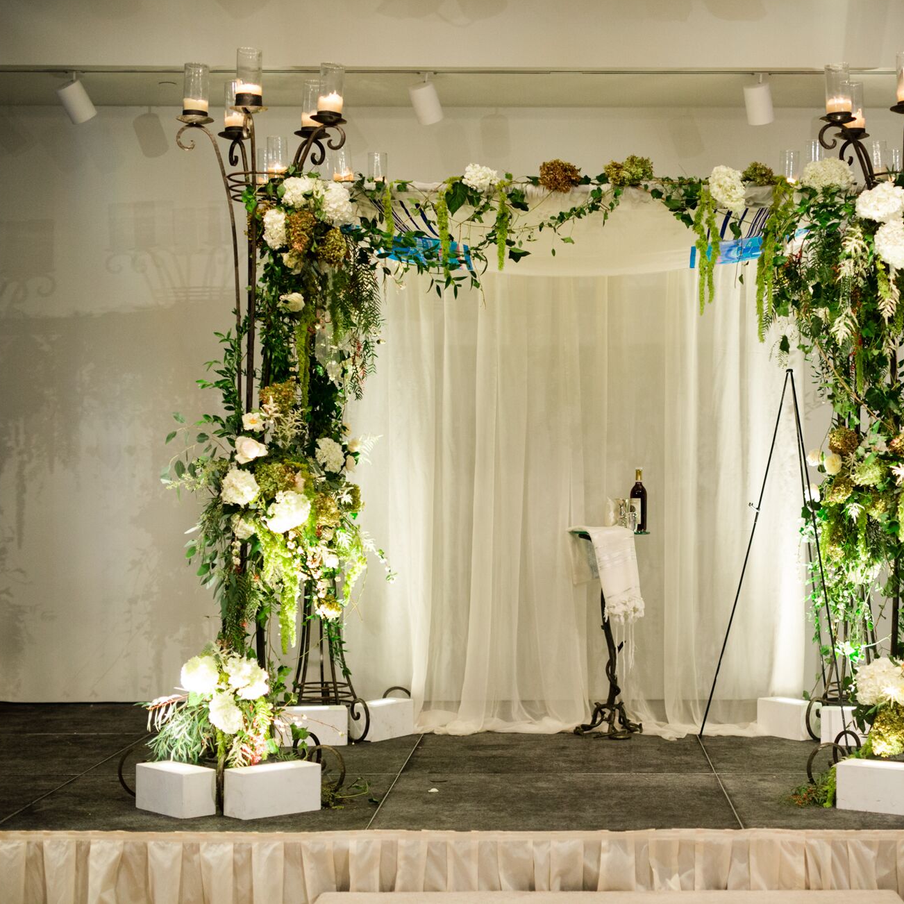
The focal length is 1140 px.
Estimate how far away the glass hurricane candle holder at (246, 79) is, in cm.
415.2
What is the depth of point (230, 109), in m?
4.25
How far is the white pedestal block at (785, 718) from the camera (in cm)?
555.9
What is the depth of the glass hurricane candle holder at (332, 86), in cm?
419.9
